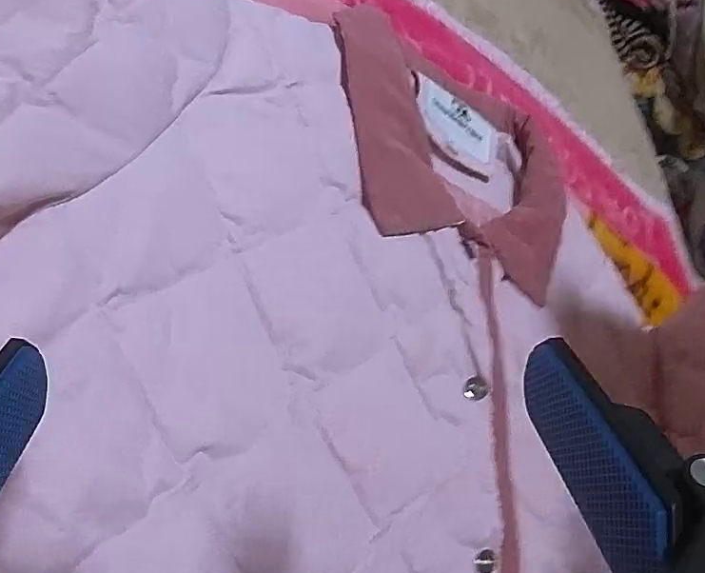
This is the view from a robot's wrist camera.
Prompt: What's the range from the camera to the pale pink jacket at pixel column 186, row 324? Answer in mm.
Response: 228 mm

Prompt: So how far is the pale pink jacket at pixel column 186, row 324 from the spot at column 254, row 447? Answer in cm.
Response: 5.7 cm

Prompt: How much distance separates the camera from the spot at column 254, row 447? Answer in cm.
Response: 22.6 cm

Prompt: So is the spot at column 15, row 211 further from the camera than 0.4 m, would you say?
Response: No

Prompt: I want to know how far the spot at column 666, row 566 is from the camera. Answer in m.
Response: 0.066 m

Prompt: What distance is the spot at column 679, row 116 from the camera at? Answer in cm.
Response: 161.0 cm

